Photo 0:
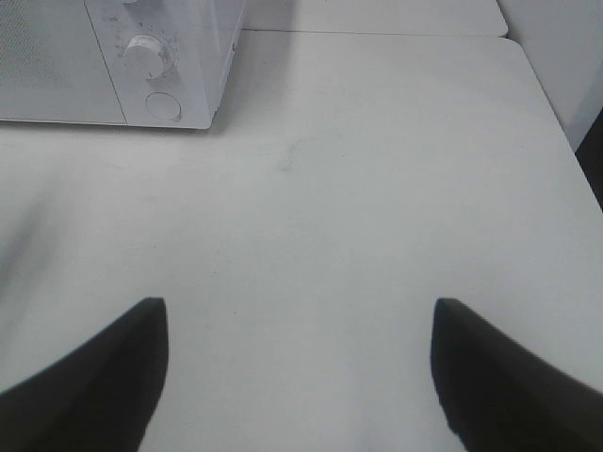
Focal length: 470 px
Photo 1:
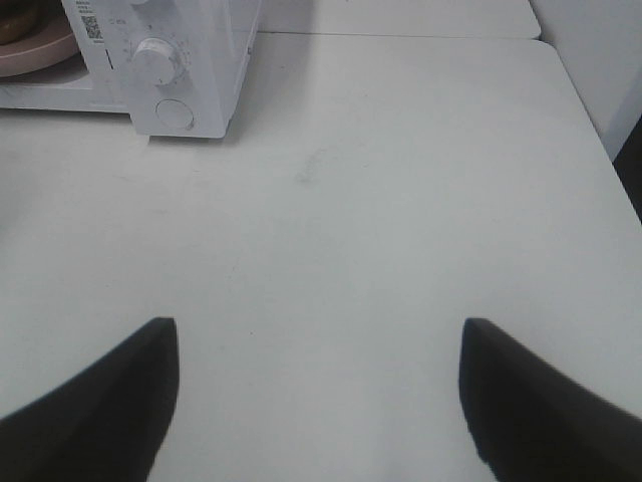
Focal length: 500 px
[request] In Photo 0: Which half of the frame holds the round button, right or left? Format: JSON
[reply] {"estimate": "left"}
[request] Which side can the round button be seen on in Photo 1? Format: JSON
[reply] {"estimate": "left"}
